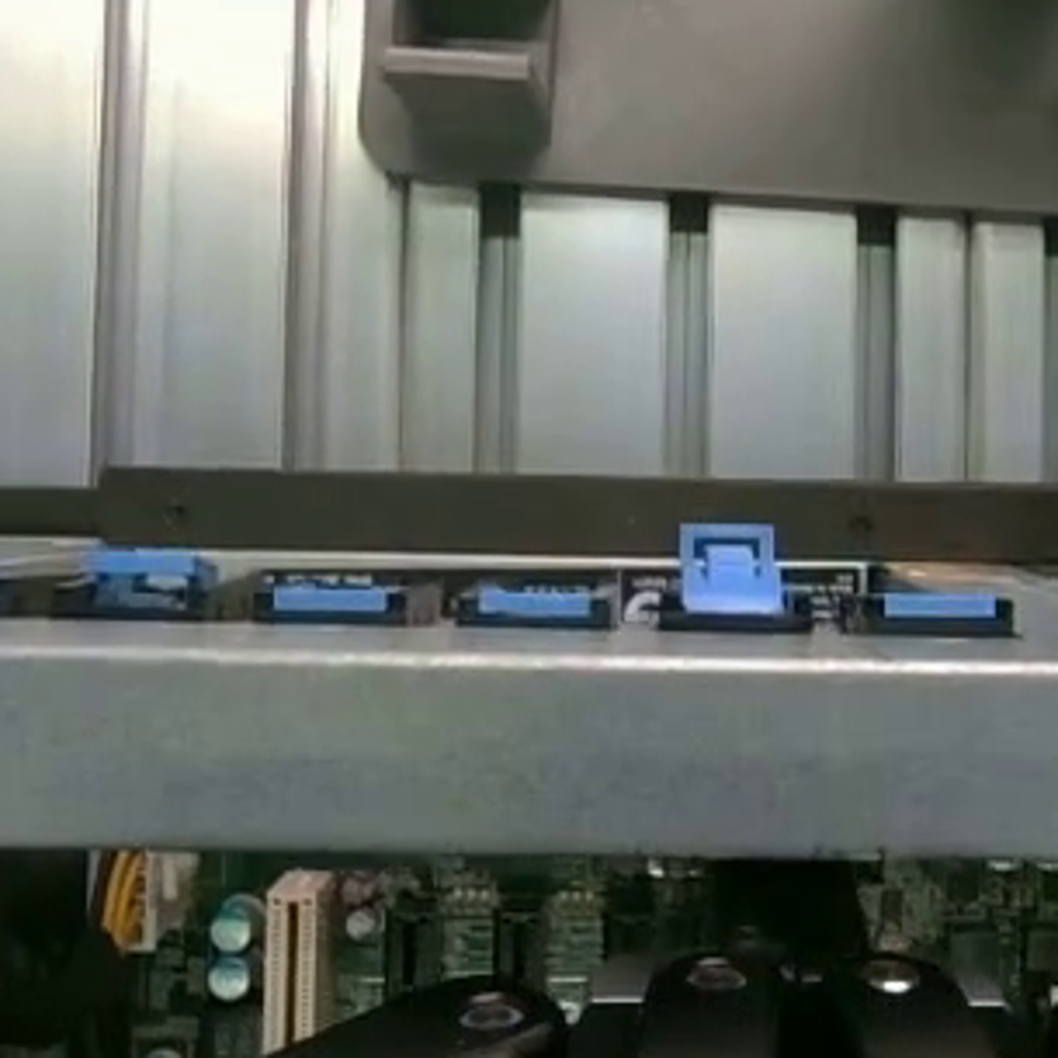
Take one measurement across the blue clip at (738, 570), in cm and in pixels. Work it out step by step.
True size ≈ 1.1 cm
Edge pixels: (681, 570), (778, 570)
Apparent size = 778 - 681 = 97 px
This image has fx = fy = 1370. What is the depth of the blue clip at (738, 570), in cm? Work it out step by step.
Depth = focal length × true size / apparent size = 1370 × 1.1 / 97 = 15.5 cm
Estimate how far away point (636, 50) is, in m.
0.283
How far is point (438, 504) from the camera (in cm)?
26.8
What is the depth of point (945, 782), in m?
0.115
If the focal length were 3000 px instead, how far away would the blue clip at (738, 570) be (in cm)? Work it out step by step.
Depth = focal length × true size / apparent size = 3000 × 1.1 / 97 = 34.0 cm
